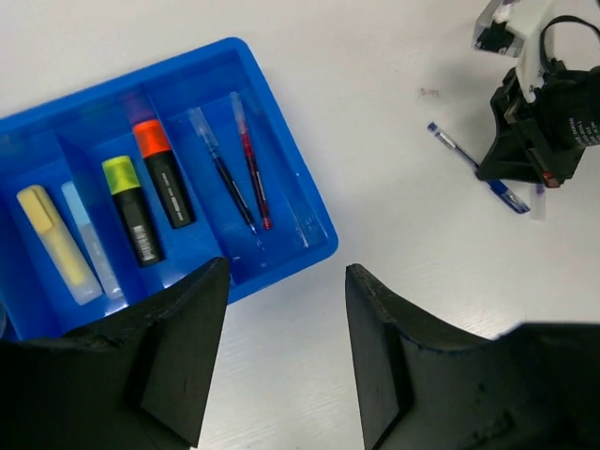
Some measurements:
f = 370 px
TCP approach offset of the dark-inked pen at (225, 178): 7.3 inches
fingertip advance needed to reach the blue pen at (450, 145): 10.0 inches
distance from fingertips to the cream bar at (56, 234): 10.9 inches
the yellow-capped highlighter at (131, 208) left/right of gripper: left
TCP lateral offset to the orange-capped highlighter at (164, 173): left by 4.8 inches
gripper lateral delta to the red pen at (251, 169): left by 1.7 inches
